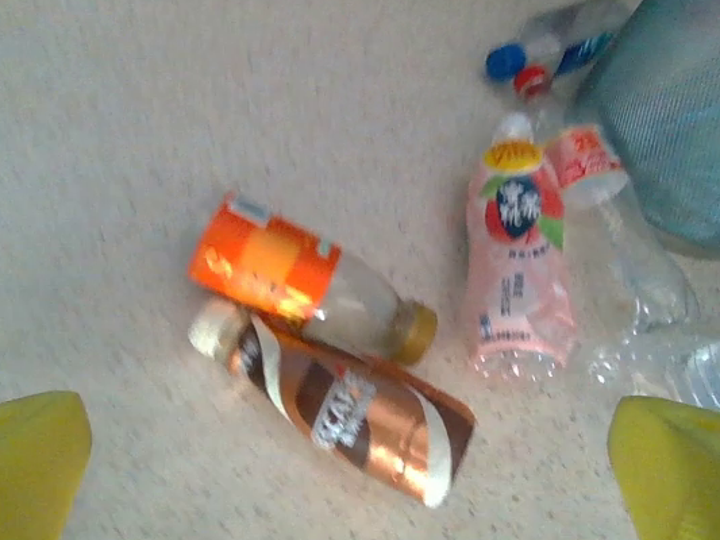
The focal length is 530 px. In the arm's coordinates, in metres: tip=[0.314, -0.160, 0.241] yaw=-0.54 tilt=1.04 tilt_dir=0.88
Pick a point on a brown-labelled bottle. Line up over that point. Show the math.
Brown-labelled bottle: at (368, 412)
Spot straight below the gripper: (237, 507)
Offset right in the picture ≈ 0.056 m
Offset up in the picture ≈ 0.042 m
Picture right, in the arm's axes = (cos(yaw), sin(yaw)) = (cos(-0.54), sin(-0.54)) = (0.858, -0.514)
Picture up, in the arm's axes = (-sin(yaw), cos(yaw)) = (0.514, 0.858)
Move = offset right * picture right + offset up * picture up = 0.056 * (0.858, -0.514) + 0.042 * (0.514, 0.858) = (0.070, 0.007) m
Target = tip + move = (0.314, -0.160) + (0.070, 0.007) = (0.384, -0.153) m
Length of the move = sqrt(0.070^2 + 0.007^2) = 0.070 m
Lined up to begin with (within 0.02 m)? 0.070 >= 0.02, so no
